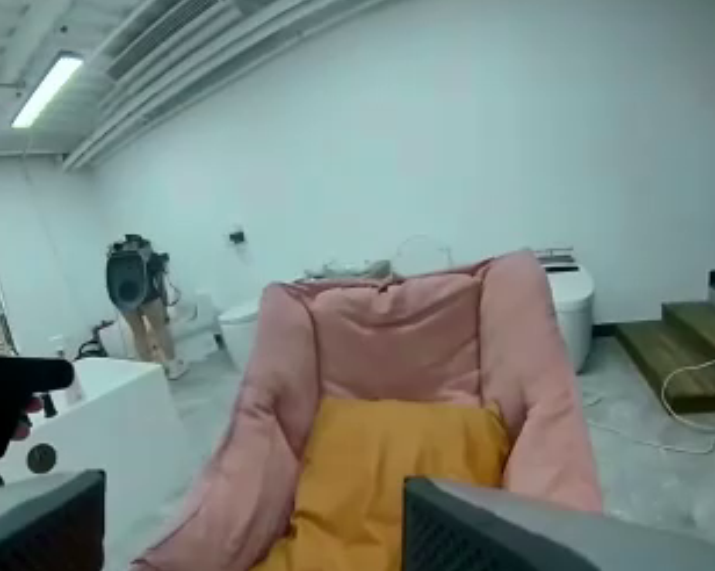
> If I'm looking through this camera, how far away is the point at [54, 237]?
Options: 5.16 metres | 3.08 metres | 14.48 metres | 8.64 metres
3.08 metres
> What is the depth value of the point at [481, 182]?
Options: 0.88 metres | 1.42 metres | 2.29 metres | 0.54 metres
2.29 metres
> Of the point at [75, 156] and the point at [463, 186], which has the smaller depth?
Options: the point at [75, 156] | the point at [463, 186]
the point at [463, 186]
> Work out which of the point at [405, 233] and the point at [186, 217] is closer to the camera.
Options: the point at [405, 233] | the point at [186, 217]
the point at [405, 233]
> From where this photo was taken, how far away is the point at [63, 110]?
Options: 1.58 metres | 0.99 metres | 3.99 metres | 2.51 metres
2.51 metres
